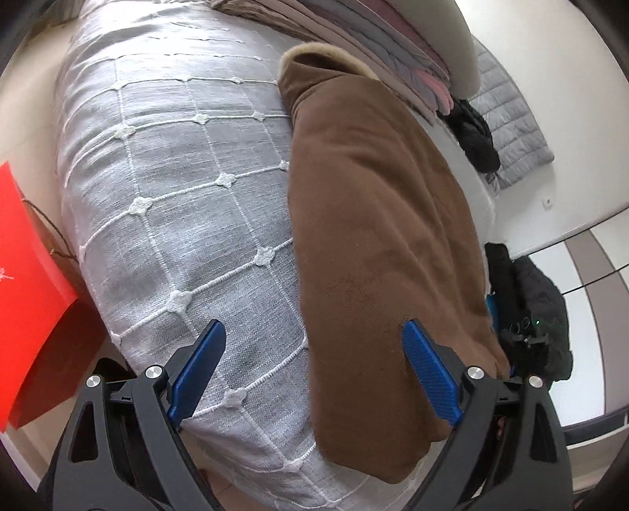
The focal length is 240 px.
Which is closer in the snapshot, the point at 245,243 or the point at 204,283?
the point at 204,283

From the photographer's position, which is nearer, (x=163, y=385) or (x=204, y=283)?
(x=163, y=385)

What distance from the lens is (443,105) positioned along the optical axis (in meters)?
0.68

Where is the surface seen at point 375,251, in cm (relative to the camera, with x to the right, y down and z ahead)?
(3.9, -0.3, 14.9)

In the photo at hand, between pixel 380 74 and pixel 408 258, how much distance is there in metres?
0.70

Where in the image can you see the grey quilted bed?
(177, 177)

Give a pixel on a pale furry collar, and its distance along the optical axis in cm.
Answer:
(326, 54), 23.0 cm

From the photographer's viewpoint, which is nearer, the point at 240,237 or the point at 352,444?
the point at 352,444

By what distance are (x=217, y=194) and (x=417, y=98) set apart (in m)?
0.82

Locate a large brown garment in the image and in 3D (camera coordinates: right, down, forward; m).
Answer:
[377,219], at (0.043, -0.025, 0.158)

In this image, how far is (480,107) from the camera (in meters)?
1.24

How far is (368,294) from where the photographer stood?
0.457ft

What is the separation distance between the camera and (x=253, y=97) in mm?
253

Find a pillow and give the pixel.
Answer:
[452, 43]

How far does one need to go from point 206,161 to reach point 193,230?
69 mm

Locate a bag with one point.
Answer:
(539, 307)

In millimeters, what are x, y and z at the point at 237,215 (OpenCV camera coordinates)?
(-63, -34, 191)

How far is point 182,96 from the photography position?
0.18 meters

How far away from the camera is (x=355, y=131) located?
7.57 inches

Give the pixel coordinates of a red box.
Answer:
(28,283)

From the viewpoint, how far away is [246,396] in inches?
5.80

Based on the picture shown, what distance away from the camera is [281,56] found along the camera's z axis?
335mm

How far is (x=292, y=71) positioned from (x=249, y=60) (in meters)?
0.11
